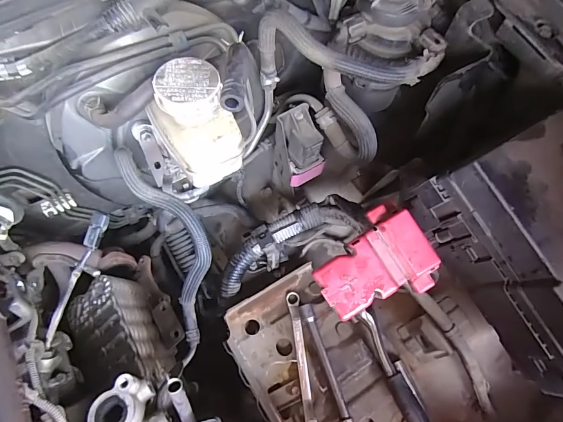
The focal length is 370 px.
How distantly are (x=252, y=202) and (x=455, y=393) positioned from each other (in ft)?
1.205

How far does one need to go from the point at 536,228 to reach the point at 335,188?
0.907 ft

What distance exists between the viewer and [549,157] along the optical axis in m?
0.320

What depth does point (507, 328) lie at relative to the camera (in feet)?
1.154

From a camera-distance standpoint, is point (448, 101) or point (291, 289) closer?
point (448, 101)

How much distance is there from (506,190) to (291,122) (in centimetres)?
25.2

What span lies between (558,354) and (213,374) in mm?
455

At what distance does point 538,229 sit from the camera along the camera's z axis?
29.7 cm

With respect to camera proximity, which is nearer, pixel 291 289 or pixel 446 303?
pixel 446 303

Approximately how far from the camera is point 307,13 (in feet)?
1.694

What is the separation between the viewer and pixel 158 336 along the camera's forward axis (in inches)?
20.31

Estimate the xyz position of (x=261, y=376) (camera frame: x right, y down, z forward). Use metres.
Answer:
(-0.025, 0.204, 0.460)

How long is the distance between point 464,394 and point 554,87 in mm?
357

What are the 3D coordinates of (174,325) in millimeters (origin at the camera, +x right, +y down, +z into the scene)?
(-146, 156, 509)

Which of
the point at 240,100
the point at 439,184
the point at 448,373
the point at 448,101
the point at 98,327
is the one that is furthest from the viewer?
the point at 98,327

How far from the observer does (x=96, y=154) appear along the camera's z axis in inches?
16.19

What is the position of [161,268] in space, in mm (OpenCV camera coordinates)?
(-215, 103, 666)

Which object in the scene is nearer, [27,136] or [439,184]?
[439,184]

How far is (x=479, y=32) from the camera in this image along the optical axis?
421 millimetres

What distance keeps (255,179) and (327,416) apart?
0.344 metres

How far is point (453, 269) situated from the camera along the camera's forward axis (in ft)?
1.288

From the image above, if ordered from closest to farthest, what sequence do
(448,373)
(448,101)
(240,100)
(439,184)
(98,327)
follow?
(240,100)
(439,184)
(448,101)
(448,373)
(98,327)

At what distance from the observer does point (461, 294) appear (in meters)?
0.451
